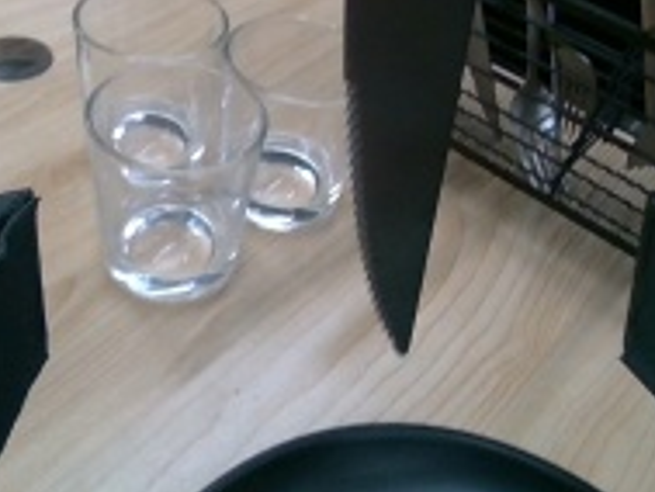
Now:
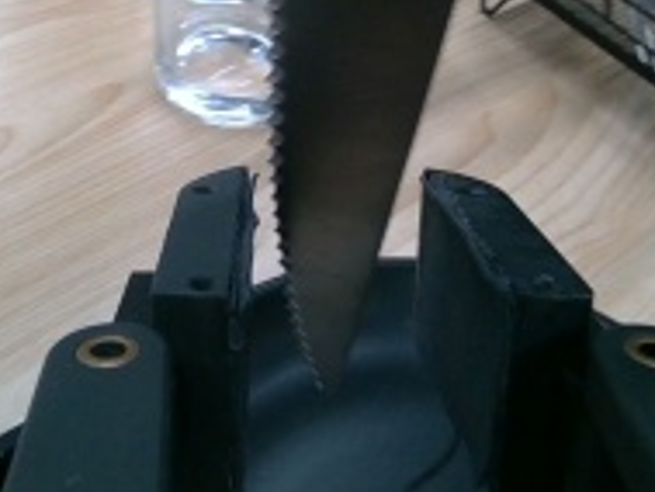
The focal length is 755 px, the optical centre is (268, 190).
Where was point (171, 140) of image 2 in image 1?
[126, 325]
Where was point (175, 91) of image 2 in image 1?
[123, 277]
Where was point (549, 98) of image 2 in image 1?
[458, 222]
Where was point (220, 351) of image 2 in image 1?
on the gripper
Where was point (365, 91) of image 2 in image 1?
moved
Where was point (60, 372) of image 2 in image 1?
on the gripper
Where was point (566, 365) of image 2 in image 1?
on the gripper
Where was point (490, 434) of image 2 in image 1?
on the gripper
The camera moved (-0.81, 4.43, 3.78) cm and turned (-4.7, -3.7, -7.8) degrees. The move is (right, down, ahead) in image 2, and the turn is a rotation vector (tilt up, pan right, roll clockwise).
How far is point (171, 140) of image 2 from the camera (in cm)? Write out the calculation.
Match in image 1: (126, 325)
Lens distortion: small
With the camera's turn undone = (126, 325) rotated by (4.7, 3.7, 7.8) degrees = (165, 244)
Disparity in y = 244 - 140 = 104 px
Pixels from centre = 244 - 190 = 54 px
Depth = (focal length × move down - pixels from centre × move ahead) / disparity = (755 × 4.43 - 54 × 3.78) / 104 = (3344.65 - 204.12) / 104 = 3140.53 / 104 = 30.2 cm
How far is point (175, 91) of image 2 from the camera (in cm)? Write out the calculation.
Match in image 1: (123, 277)
Lens distortion: small
With the camera's turn undone = (123, 277) rotated by (4.7, 3.7, 7.8) degrees = (167, 197)
Disparity in y = 197 - 91 = 106 px
Pixels from centre = 197 - 190 = 7 px
Depth = (focal length × move down - pixels from centre × move ahead) / disparity = (755 × 4.43 - 7 × 3.78) / 106 = (3344.65 - 26.46) / 106 = 3318.19 / 106 = 31.3 cm
